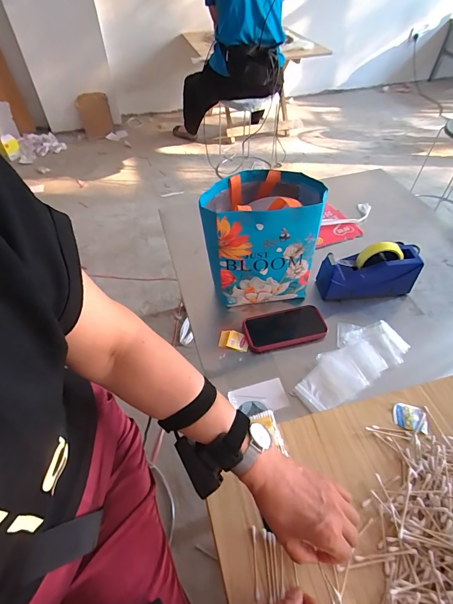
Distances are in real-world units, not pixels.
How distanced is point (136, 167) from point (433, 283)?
1.905 meters

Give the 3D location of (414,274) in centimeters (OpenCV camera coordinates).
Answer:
(41.9, -6.2, 75.2)

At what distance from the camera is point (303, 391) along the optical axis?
2.027 ft

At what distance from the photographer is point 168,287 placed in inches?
57.64

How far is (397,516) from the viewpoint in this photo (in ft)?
1.460

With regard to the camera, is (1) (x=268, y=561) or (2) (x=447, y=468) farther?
(2) (x=447, y=468)

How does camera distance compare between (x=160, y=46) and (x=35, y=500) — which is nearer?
(x=35, y=500)

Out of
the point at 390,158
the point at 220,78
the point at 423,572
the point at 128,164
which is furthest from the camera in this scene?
the point at 390,158

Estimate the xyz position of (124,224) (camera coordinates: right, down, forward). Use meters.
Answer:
(-0.562, -0.428, 1.794)

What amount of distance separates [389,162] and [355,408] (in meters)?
2.334

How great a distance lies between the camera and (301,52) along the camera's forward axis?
208.8 centimetres

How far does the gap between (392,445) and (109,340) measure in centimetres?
44.9

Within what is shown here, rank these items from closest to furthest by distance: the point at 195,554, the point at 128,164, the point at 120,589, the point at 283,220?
1. the point at 120,589
2. the point at 283,220
3. the point at 195,554
4. the point at 128,164

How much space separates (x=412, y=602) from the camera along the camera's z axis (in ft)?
1.278

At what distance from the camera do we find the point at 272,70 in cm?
158.8

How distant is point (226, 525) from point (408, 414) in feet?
1.089

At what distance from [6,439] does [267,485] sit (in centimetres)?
27.3

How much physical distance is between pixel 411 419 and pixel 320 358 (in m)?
0.183

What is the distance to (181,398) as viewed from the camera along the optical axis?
0.368m

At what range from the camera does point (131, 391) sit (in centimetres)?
37.9

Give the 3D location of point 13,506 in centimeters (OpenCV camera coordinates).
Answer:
(-13.6, 13.1, 21.2)

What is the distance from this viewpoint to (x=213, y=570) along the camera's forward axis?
0.834 meters

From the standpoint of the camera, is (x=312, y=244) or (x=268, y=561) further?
(x=312, y=244)
